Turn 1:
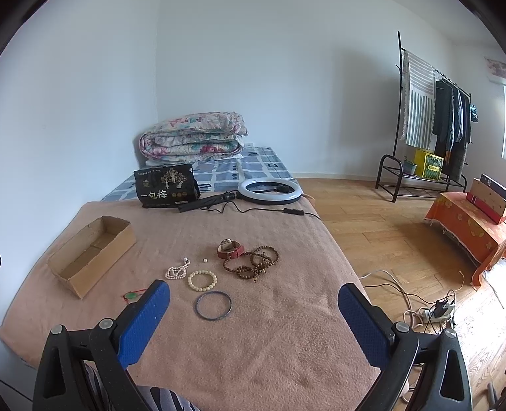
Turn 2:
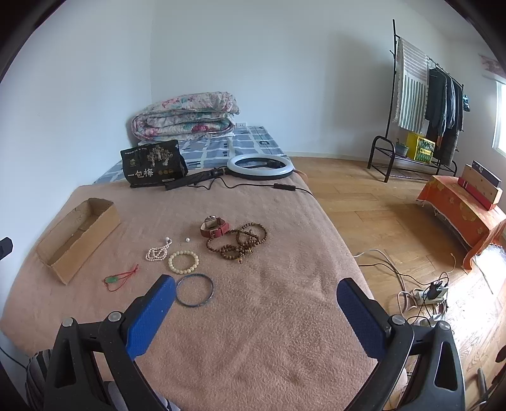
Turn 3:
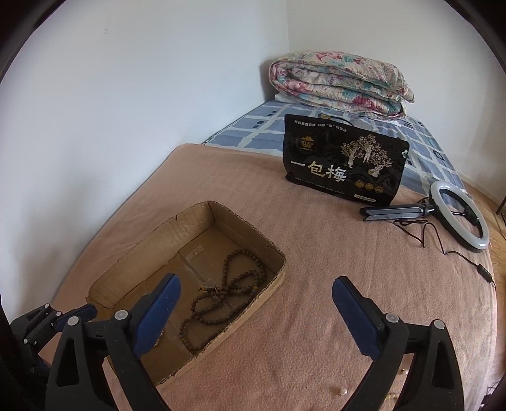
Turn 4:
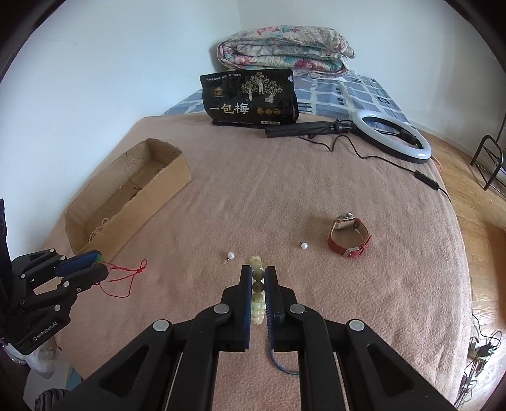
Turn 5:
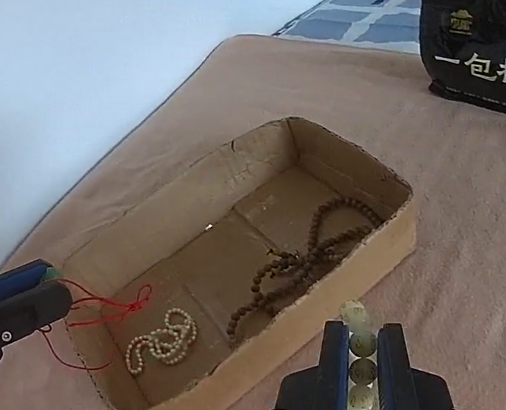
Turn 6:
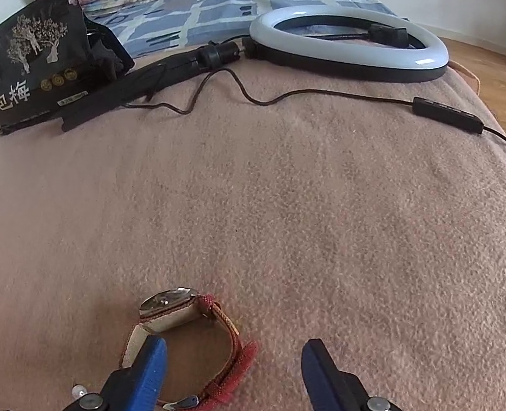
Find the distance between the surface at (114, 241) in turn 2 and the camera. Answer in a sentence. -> It's about 0.39 m away.
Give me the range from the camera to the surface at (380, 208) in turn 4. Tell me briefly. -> Maybe 0.27 m.
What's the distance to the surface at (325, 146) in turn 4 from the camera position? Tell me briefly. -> Close to 0.38 m.
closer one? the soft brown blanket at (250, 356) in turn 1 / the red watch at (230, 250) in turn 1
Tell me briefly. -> The soft brown blanket, I think.
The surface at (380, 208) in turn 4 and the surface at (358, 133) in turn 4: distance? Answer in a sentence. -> The distance is about 0.24 m.
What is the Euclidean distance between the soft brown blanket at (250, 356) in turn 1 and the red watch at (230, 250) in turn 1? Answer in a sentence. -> It comes to 0.27 m.
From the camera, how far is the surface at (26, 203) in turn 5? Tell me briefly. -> 0.53 m, roughly.
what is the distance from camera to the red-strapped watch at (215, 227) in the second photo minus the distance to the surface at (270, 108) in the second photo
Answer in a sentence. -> Depth difference is -1.11 m.
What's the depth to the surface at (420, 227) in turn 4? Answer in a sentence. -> The surface at (420, 227) in turn 4 sits about 0.24 m away.
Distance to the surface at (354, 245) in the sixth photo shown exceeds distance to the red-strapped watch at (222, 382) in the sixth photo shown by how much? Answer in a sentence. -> The surface at (354, 245) in the sixth photo shown is farther by 0.06 m.
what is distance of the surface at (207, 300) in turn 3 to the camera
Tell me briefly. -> Maybe 0.25 m.
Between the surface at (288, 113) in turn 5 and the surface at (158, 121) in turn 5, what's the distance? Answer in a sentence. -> It's about 0.19 m.
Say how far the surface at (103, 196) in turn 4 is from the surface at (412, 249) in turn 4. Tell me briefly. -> Just about 0.60 m.
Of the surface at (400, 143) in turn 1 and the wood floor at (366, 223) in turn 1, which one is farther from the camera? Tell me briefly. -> Farther: the surface at (400, 143) in turn 1
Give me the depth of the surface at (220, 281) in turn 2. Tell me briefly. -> Estimated at 0.33 m.
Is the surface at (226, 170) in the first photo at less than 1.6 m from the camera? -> Yes.
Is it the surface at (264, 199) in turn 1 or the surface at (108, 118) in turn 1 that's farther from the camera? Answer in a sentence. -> The surface at (108, 118) in turn 1 is deeper.
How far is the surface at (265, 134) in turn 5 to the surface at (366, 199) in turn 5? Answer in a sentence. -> My estimate is 0.11 m.
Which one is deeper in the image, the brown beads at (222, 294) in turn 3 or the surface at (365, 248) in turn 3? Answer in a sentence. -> The surface at (365, 248) in turn 3 is the more distant one.
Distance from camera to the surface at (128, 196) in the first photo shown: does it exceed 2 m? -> No.
